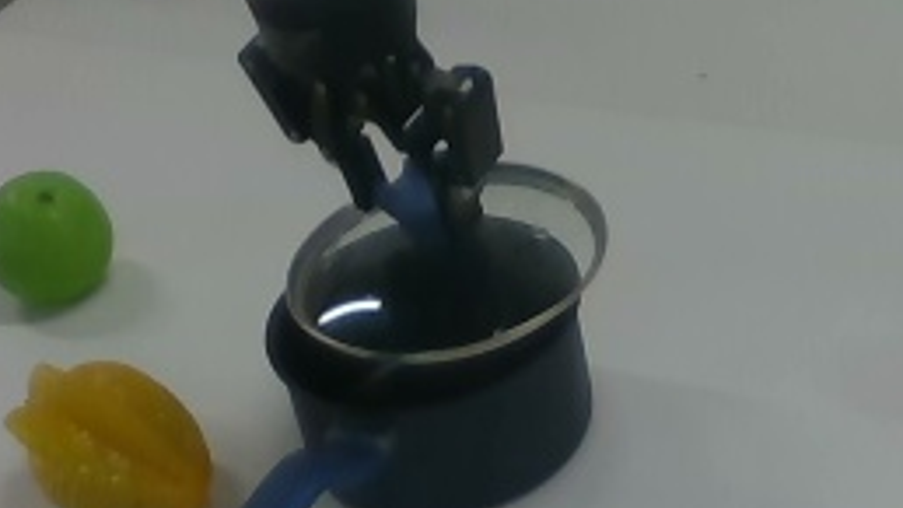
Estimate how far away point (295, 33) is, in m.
0.964
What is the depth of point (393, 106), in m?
1.012
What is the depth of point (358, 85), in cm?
100.6
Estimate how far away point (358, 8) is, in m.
0.961
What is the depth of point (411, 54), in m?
0.994
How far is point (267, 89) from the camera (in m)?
1.059
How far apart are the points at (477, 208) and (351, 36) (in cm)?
13.3
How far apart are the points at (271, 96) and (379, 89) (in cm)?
8.2
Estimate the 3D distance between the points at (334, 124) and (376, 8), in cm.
9.8
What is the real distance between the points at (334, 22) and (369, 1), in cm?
1.9
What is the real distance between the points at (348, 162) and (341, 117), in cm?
3.3
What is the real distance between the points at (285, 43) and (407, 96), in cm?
6.4
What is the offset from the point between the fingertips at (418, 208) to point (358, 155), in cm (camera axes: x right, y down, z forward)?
-3.0, -2.7, -0.6
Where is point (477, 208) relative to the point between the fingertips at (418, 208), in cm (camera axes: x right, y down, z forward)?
3.2, 0.0, -2.7
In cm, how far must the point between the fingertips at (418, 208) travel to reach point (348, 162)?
4.3
